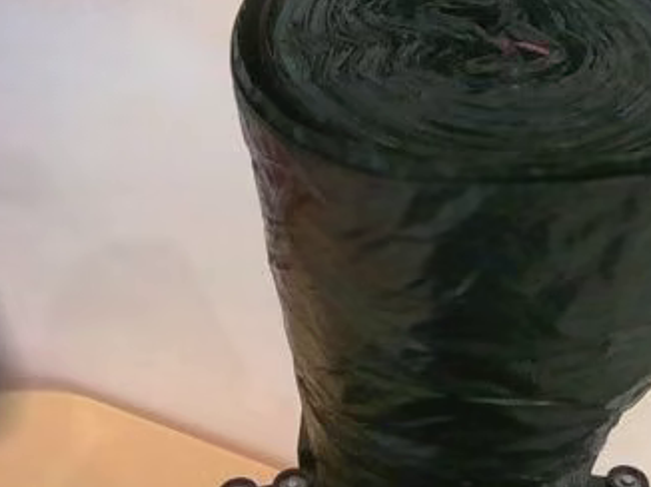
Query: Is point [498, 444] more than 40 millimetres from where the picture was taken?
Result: Yes
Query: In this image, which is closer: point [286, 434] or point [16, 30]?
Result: Point [16, 30]
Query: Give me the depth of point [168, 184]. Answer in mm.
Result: 278 millimetres
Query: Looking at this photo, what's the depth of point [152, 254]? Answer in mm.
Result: 298 millimetres
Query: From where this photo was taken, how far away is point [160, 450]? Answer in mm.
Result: 336 millimetres
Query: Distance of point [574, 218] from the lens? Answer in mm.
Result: 67 millimetres
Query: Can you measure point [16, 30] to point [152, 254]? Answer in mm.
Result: 89 millimetres
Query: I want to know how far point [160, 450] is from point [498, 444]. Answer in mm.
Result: 266 millimetres
